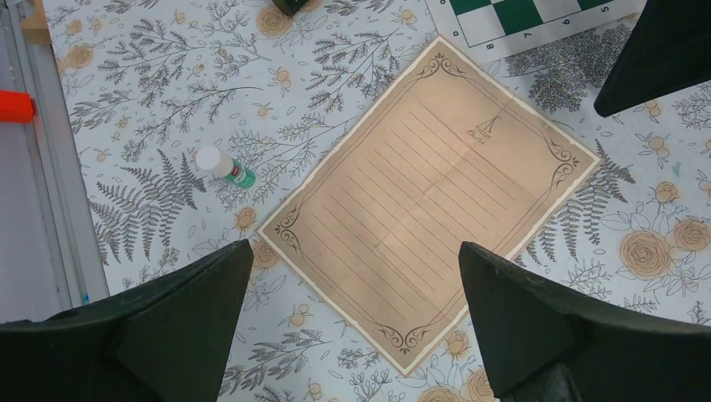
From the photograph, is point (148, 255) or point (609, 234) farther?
point (148, 255)

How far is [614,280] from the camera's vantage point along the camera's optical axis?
298 millimetres

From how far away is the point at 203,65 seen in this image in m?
0.374

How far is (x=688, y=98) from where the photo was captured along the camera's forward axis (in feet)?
1.038

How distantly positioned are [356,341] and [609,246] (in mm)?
231

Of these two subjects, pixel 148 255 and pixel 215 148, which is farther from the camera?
pixel 148 255

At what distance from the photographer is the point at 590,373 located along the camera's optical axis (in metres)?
0.065

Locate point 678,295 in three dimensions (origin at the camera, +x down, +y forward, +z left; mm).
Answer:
(74, 292, -263)

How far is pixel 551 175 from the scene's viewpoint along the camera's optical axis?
1.033ft

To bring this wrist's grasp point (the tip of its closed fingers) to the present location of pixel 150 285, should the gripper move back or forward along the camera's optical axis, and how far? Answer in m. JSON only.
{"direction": "back", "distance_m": 0.052}

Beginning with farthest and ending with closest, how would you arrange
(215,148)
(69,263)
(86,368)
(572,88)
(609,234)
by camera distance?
(69,263) > (572,88) > (609,234) > (215,148) > (86,368)

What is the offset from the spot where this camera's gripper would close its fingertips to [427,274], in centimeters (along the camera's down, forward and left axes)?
(4.1, 16.2, -6.3)

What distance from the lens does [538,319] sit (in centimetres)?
8.4

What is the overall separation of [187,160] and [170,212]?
54mm

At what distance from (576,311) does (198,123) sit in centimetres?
37.0

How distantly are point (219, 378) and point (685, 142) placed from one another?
399 mm

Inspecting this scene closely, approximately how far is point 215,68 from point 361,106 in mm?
161

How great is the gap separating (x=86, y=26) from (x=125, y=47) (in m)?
0.058

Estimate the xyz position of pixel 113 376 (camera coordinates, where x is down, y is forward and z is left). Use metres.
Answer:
(0.033, 0.068, 0.046)

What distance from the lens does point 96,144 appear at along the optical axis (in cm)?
37.4

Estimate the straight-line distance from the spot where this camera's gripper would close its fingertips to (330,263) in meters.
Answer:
0.177

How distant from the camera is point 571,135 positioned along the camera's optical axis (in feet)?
1.058

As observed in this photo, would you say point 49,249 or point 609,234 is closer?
point 609,234

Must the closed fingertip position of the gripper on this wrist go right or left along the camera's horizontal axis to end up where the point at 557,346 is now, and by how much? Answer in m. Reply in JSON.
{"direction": "right", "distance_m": 0.045}

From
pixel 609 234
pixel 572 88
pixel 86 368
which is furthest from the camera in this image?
pixel 572 88

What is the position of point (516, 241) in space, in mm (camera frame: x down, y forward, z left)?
(32, 311, -138)

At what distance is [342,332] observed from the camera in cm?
31.5
